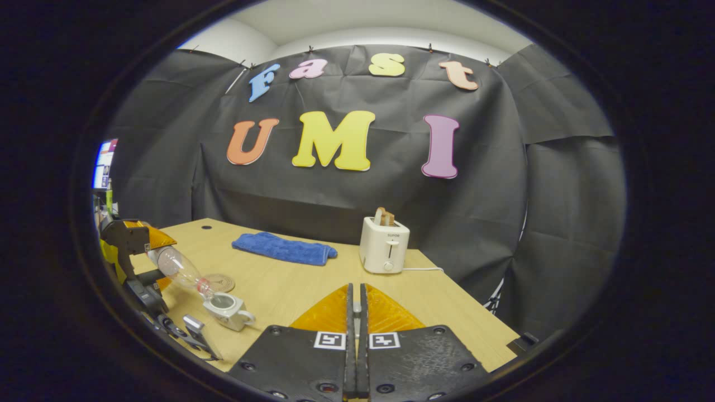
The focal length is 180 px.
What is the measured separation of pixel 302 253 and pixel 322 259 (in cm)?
7.6

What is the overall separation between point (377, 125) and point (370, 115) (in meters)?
0.07

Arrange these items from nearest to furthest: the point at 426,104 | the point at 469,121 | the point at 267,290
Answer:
1. the point at 267,290
2. the point at 469,121
3. the point at 426,104

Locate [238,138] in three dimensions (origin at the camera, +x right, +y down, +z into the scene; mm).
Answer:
(-674, -419, 776)

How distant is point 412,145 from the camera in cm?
66.3

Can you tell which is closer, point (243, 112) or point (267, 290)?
point (267, 290)

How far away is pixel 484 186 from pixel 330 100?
0.81 m

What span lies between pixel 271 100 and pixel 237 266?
0.97 m

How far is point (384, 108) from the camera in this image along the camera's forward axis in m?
0.69

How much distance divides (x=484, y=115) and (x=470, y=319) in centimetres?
83.4

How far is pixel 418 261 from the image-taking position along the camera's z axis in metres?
0.64

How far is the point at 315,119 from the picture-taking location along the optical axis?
2.445ft

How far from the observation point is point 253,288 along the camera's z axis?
0.33 metres

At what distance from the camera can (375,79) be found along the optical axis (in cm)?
69.0

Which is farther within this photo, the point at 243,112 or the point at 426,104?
the point at 243,112

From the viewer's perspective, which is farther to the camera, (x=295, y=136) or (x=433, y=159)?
(x=295, y=136)

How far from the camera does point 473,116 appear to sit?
0.56m

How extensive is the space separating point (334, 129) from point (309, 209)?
0.42m

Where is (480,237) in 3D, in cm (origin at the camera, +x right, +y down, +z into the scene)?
(49.1, 15.3, 59.3)

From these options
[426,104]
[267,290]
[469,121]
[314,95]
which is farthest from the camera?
[314,95]

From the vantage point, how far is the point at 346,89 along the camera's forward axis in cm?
71.8

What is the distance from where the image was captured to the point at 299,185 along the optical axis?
0.77 metres

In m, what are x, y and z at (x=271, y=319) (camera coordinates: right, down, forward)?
(-0.167, 0.249, 0.242)
